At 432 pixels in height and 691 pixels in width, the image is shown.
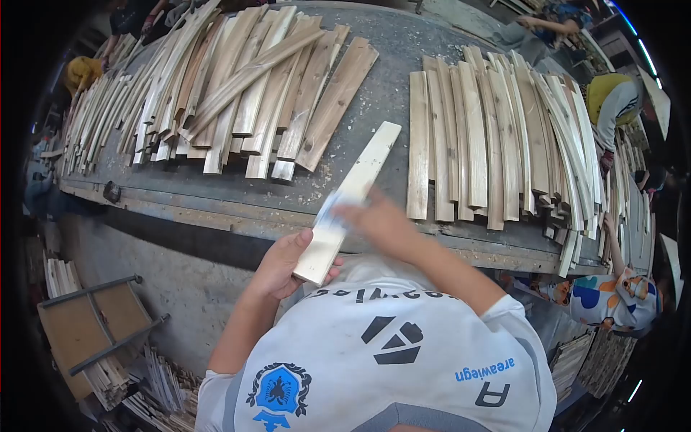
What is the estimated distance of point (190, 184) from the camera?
1.642 ft

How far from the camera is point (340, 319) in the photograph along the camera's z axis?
208 mm

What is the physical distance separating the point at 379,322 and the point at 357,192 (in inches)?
9.07

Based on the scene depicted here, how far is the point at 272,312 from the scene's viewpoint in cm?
28.8

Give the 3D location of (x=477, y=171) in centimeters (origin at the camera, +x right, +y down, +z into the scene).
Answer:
(29.9, -14.1, 48.0)

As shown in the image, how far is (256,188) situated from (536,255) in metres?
0.914

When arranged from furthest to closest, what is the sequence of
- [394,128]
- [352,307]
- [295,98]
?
1. [394,128]
2. [295,98]
3. [352,307]

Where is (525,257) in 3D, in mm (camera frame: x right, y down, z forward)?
(562, 98, 581)

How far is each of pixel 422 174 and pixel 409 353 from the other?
1.434 ft

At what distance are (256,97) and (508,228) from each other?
781 mm

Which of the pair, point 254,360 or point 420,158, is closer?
point 254,360

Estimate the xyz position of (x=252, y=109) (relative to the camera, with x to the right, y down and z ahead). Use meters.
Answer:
(-0.232, -0.260, 0.394)

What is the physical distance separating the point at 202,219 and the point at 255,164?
0.772ft

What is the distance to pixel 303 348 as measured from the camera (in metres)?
0.176

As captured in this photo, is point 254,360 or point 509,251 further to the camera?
point 509,251

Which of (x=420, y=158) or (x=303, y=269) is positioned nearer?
(x=303, y=269)

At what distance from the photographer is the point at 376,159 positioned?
0.437 m

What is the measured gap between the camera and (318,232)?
32.8 cm

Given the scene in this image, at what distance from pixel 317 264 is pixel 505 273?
1.537 meters

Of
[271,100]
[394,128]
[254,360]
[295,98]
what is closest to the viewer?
[254,360]

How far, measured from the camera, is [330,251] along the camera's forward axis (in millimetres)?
317

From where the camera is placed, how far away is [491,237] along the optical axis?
57.0 centimetres

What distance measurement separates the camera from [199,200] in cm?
50.4
